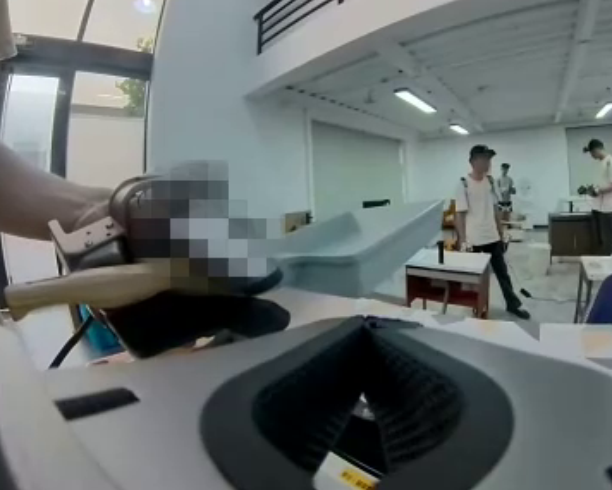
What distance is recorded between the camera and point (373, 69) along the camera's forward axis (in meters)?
2.940

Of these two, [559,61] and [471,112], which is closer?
[559,61]

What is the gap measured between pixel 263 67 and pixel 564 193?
6.471m

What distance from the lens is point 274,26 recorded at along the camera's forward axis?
2.887 metres

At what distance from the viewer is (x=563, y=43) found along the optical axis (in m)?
1.447

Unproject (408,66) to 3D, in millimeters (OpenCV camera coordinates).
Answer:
(1154, -2102, 2413)

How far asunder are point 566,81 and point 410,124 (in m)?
4.126

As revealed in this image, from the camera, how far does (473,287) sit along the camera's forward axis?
1856mm

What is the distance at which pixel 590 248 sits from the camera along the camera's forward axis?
2513 millimetres

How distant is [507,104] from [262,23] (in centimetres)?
485.3

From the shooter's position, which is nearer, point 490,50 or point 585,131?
point 490,50

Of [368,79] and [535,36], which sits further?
[368,79]

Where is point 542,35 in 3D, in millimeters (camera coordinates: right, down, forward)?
(2504, -2194, 1450)

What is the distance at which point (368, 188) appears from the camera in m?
5.593

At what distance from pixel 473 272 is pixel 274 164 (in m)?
3.203

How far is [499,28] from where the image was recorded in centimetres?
156.7

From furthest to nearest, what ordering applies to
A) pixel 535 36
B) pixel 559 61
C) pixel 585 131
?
pixel 585 131 → pixel 559 61 → pixel 535 36

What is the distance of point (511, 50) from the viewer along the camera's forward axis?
1.910m

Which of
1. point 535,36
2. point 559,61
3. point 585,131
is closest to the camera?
point 535,36

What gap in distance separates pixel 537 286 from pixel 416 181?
4.049 metres

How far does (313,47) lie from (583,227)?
4.558 meters

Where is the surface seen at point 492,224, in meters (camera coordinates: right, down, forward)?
(1.726, -0.128, 2.029)

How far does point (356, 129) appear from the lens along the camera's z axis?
16.602 ft
